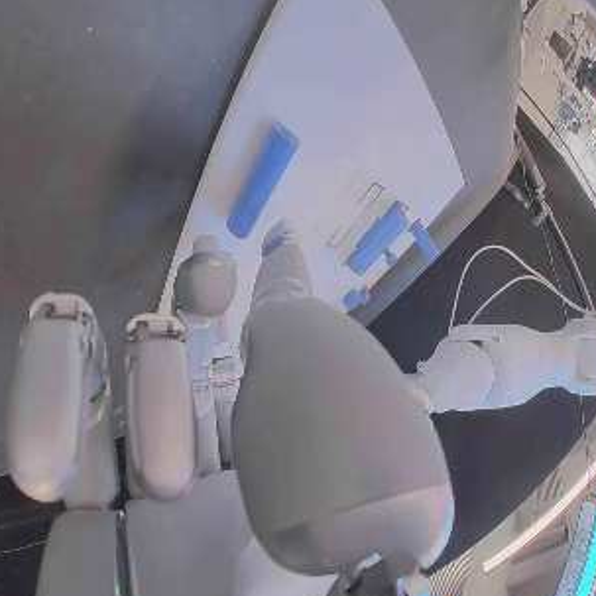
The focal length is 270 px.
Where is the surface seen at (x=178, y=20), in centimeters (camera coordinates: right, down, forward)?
(-3.6, -7.4, 6.3)

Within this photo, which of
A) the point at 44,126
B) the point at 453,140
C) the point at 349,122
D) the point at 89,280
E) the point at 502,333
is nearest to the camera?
the point at 44,126

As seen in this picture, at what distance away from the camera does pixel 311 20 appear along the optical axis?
0.087 meters

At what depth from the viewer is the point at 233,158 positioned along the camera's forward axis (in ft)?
0.379

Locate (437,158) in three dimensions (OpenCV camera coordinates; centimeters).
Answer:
(14.5, -11.4, 24.2)

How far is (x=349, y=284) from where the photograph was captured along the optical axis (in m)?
0.357

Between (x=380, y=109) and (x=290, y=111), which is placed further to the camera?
(x=380, y=109)

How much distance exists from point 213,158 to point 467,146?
1.002ft

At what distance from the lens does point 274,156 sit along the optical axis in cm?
11.1

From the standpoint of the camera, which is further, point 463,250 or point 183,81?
point 463,250

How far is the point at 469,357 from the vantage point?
361mm

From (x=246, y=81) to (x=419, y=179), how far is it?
218mm

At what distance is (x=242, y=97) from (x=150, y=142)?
4.1 centimetres

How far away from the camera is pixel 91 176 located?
0.262 ft

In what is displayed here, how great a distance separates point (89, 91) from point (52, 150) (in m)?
0.022

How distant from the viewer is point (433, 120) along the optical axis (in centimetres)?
19.0

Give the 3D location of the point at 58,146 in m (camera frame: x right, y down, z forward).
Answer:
(-0.082, -0.045, 0.063)

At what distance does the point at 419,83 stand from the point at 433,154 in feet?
0.309

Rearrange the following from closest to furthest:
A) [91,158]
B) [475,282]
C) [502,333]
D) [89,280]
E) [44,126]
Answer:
[44,126], [91,158], [89,280], [502,333], [475,282]

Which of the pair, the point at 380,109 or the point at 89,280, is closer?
the point at 89,280

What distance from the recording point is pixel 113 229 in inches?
4.06

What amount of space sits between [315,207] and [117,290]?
137 mm

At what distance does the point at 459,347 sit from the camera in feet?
1.250
